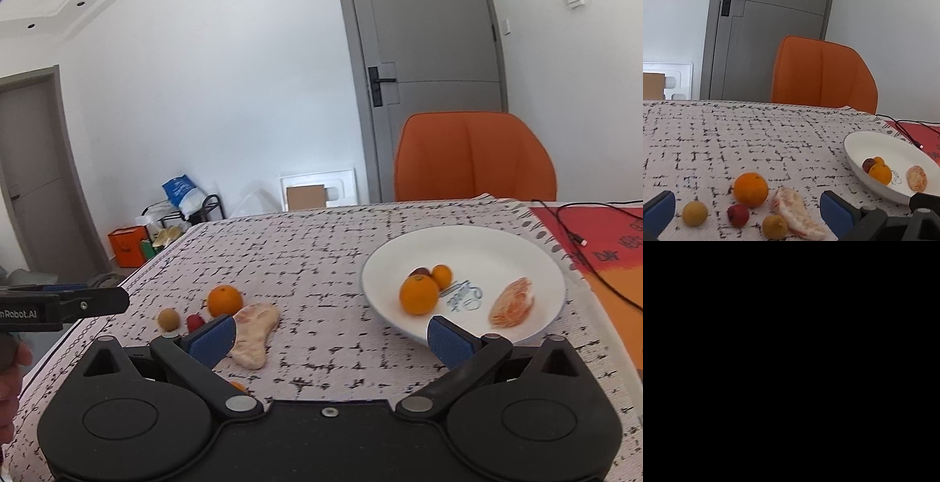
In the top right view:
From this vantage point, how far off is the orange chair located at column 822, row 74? Depth: 95 centimeters.
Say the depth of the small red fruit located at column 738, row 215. 24 centimeters.
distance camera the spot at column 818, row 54 Roughly 93 centimeters.
